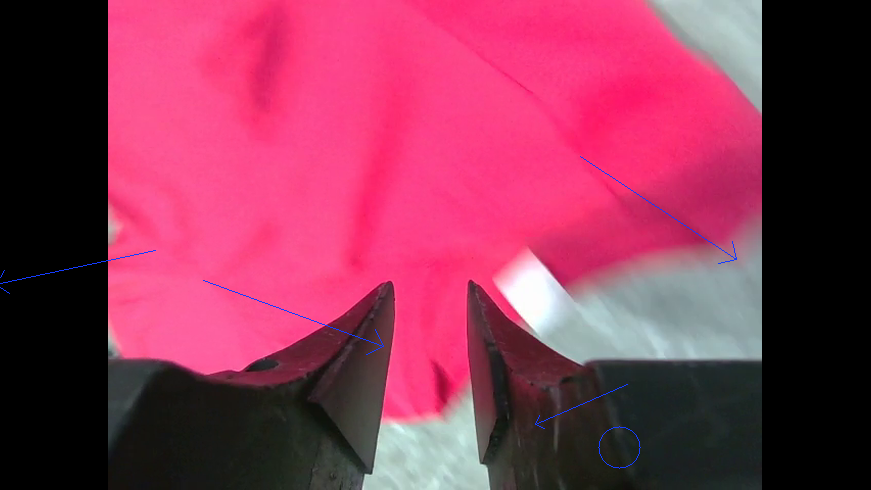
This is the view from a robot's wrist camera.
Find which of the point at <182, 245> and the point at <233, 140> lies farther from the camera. The point at <182, 245>.
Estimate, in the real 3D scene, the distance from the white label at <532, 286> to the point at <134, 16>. 28 centimeters.
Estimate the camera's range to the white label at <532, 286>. 21 centimeters.
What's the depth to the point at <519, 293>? 21 centimeters.
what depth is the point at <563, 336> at 22 centimeters.
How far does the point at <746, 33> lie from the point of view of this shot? 15 centimeters.
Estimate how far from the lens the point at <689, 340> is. 20 centimeters.
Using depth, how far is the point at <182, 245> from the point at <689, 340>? 32 centimeters.
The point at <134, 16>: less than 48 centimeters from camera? Yes.
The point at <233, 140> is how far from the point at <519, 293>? 19 centimeters.
